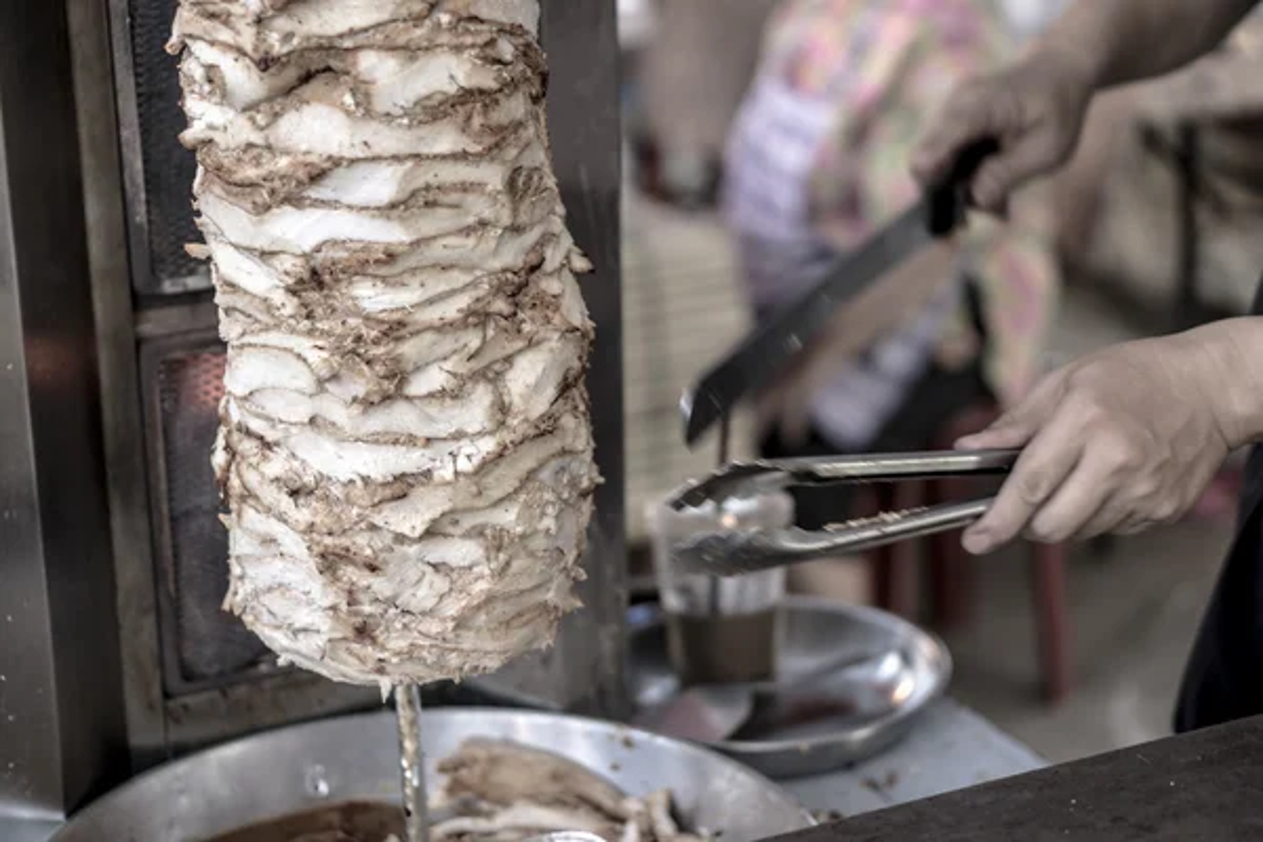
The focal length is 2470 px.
Looking at pixel (x=327, y=363) and the stainless steel tray located at (x=840, y=699), what sits nearer the lens is pixel (x=327, y=363).
Seen from the camera, the metal grill frame located at (x=167, y=516) lies at a depth of 1.6m.
The metal tongs located at (x=843, y=535) sit 1.4m from the camera.
Comparing pixel (x=32, y=464) with pixel (x=462, y=129), the nearer to the camera is pixel (x=462, y=129).
The photo places pixel (x=272, y=137) at a depth of 1.3m.
